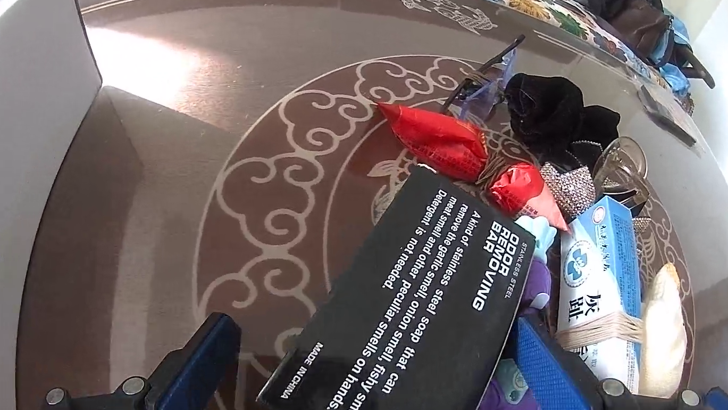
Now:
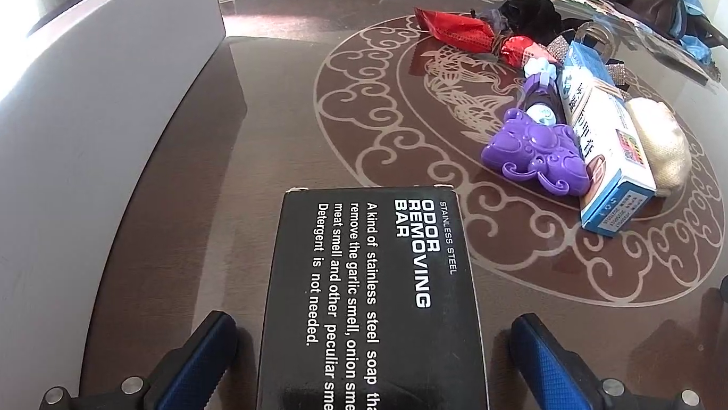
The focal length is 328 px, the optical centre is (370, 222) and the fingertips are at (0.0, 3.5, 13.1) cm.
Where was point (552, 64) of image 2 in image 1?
[557, 228]
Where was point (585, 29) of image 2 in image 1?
[614, 156]
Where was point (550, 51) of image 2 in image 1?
[562, 189]
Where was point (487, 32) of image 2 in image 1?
[478, 152]
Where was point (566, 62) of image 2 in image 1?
[583, 219]
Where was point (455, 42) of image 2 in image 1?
[424, 159]
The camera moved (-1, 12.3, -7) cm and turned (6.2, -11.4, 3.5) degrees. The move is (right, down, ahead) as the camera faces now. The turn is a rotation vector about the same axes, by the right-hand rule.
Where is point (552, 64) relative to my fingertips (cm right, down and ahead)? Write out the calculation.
In image 1: (557, 228)
Lens distortion: too large to triangulate
Estimated depth ~ 18.7 cm
Right of the camera ~ 12.9 cm
Down from the camera ~ -11.2 cm
From the fingertips = (right, down, depth) - fingertips = (12.9, -11.2, 18.7) - (0.0, 3.5, 13.1) = (12.9, -14.7, 5.6) cm
Would the fingertips close on that exact spot? no
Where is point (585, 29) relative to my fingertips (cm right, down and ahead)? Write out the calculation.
In image 1: (614, 156)
Lens distortion: too large to triangulate
Estimated depth ~ 18.7 cm
Right of the camera ~ 17.3 cm
Down from the camera ~ -15.5 cm
From the fingertips = (right, down, depth) - fingertips = (17.3, -15.5, 18.7) - (0.0, 3.5, 13.1) = (17.3, -19.0, 5.6) cm
Would the fingertips close on that exact spot? no
